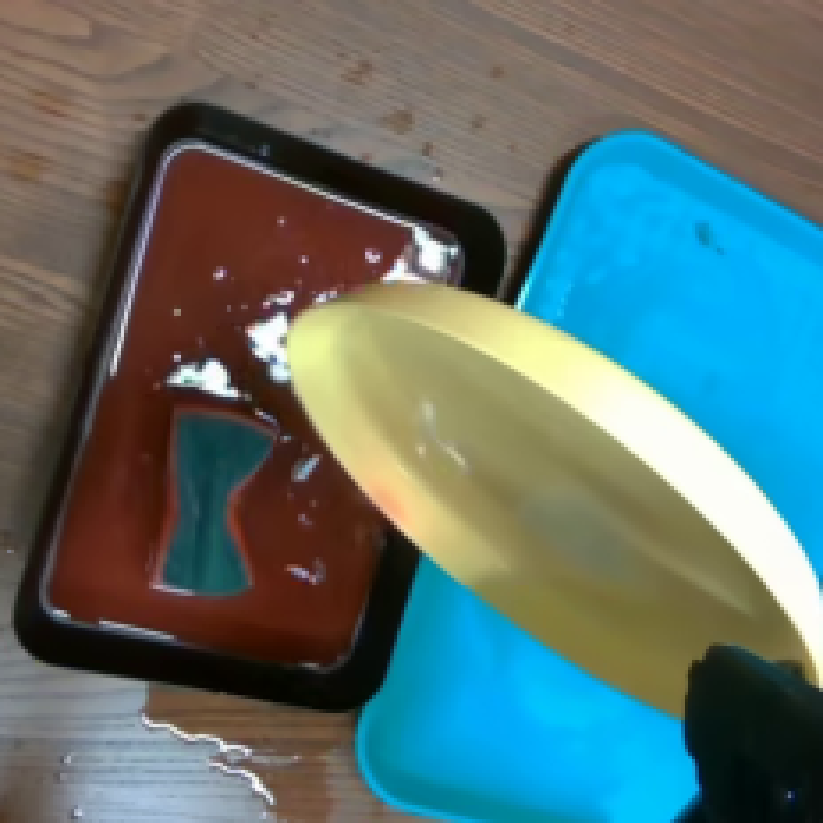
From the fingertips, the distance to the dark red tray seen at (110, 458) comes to 30.1 centimeters.
